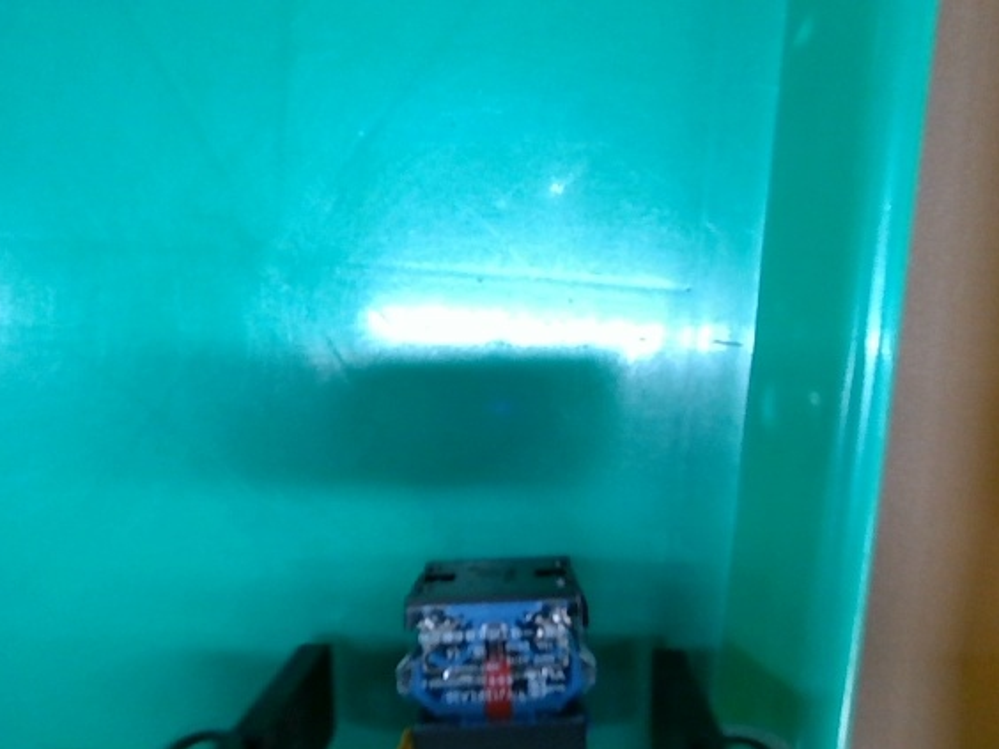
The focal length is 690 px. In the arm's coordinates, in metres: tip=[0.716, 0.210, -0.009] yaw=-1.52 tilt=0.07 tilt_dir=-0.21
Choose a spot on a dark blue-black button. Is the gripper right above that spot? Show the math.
Dark blue-black button: pixel (493, 682)
Spot straight below the gripper: (497, 677)
Error right in the picture: about 0.001 m
Error up in the picture: about 0.014 m
Picture right, in the arm's axes = (cos(yaw), sin(yaw)) = (cos(-1.52), sin(-1.52)) = (0.051, -0.999)
Picture up, in the arm's axes = (-sin(yaw), cos(yaw)) = (0.999, 0.051)
Move = error right * picture right + error up * picture up = 0.001 * (0.051, -0.999) + 0.014 * (0.999, 0.051) = (0.014, 0.000) m
Target = tip + move = (0.716, 0.210) + (0.014, 0.000) = (0.730, 0.210) m
Length of the move = sqrt(0.014^2 + 0.000^2) = 0.014 m
Lined up (within 0.02 m)? 0.014 < 0.02, so yes
